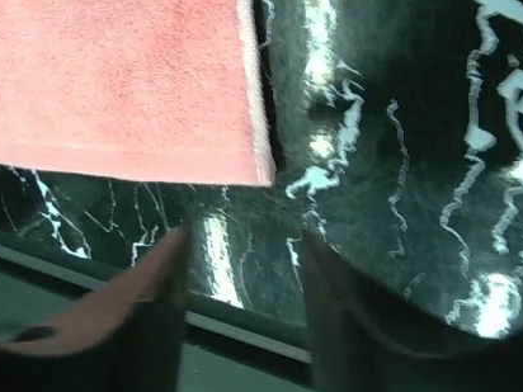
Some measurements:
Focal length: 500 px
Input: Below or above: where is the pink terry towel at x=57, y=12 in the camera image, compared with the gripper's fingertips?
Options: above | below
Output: above
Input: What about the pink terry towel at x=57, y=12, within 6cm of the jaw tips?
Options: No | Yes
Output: No
